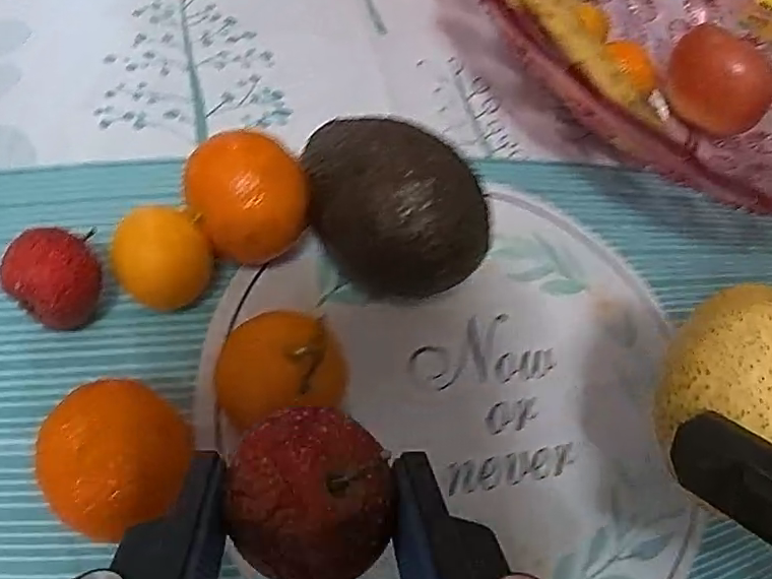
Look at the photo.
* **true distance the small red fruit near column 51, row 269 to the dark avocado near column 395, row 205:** 10.6 cm.
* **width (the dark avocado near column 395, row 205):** 5.7 cm.
